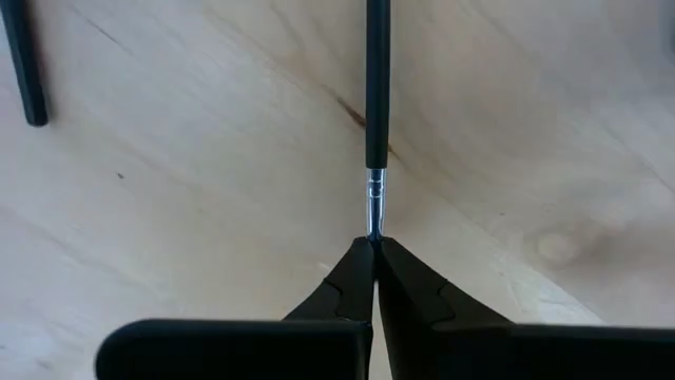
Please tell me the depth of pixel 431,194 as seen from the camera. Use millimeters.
110 millimeters
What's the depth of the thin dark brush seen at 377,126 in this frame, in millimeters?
100 millimeters
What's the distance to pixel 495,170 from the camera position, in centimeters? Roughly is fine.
11 centimeters
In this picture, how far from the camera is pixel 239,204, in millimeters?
114 millimeters
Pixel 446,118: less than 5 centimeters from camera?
nope
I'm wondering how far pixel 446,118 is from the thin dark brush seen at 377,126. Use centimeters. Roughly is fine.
2 centimeters
